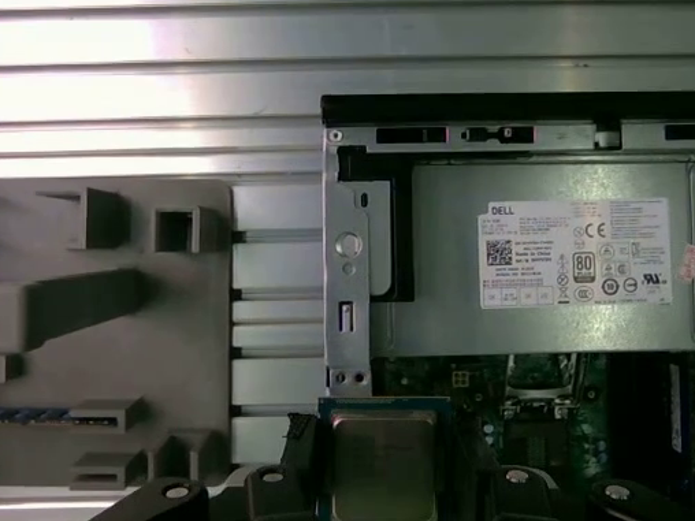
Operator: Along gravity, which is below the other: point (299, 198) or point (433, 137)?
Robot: Point (299, 198) is lower.
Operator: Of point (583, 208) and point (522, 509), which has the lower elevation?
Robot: It's point (583, 208).
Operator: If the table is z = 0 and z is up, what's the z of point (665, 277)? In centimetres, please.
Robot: Its height is 15.5 centimeters.
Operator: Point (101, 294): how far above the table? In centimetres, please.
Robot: It's 5.5 centimeters up.
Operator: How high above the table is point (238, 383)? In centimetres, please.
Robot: Its height is 0.0 centimeters.
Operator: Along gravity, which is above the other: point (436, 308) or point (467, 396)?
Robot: It's point (436, 308).
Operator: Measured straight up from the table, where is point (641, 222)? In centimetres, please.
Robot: Its height is 15.5 centimeters.
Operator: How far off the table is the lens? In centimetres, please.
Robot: It's 37.2 centimeters up.
